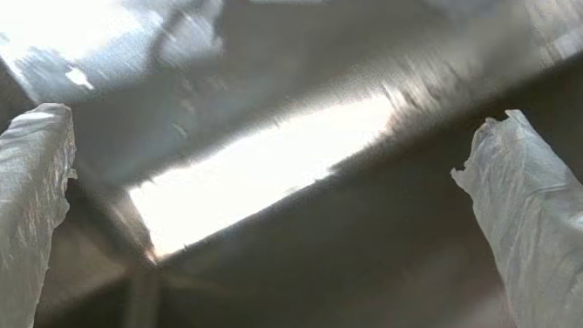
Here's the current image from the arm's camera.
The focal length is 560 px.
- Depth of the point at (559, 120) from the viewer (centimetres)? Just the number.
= 36.5
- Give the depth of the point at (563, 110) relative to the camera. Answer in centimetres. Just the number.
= 36.4
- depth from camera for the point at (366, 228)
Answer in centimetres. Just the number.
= 36.8
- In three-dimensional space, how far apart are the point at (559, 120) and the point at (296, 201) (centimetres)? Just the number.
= 17.5
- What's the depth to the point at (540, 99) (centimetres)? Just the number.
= 38.3
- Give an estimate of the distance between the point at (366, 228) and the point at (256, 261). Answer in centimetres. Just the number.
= 8.0
